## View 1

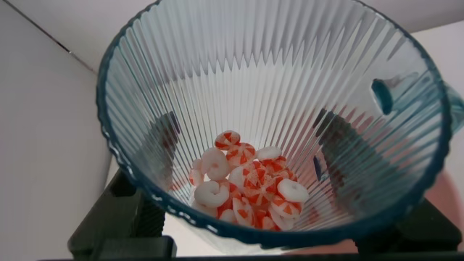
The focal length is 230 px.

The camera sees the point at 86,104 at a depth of 416 millimeters.
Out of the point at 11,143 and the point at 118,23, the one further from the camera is the point at 118,23.
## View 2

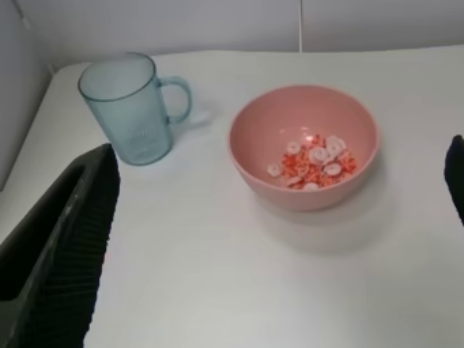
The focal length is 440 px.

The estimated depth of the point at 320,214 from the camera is 450 millimeters.
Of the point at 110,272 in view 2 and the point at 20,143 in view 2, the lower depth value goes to the point at 110,272 in view 2.
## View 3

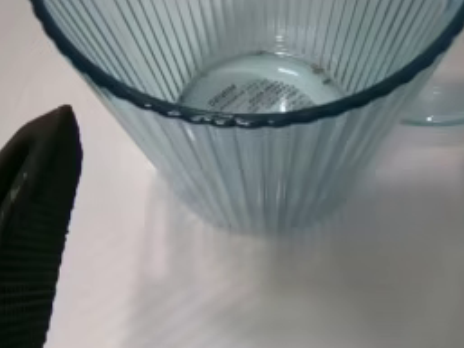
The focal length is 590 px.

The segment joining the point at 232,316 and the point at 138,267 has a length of 35 millimeters.
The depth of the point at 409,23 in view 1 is 357 millimeters.
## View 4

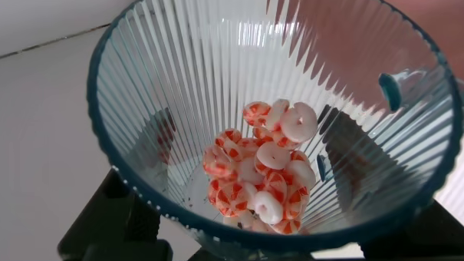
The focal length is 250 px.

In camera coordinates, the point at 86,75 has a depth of 395 millimeters.
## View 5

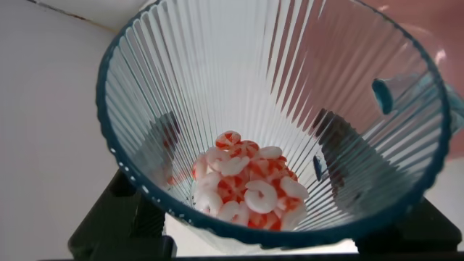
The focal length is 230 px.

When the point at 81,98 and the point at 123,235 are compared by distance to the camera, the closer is the point at 123,235.
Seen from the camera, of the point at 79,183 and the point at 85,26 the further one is the point at 85,26.
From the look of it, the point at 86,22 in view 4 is 401 millimeters from the camera.
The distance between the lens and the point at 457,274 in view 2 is 387 millimeters.
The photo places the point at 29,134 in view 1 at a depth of 316 millimeters.
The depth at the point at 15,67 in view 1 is 322 millimeters.
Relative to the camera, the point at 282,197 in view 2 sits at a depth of 404 millimeters.
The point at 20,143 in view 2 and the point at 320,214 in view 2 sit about 410 millimeters from each other.
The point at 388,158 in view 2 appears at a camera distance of 487 millimeters.
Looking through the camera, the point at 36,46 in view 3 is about 228 millimeters away.
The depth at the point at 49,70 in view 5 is 338 millimeters.
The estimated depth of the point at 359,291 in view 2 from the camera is 391 millimeters.
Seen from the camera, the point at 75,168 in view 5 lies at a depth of 318 millimeters.
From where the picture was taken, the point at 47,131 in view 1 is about 339 millimeters away.
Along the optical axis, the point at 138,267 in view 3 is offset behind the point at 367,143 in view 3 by 74 millimeters.
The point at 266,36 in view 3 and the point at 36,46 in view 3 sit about 91 millimeters from each other.
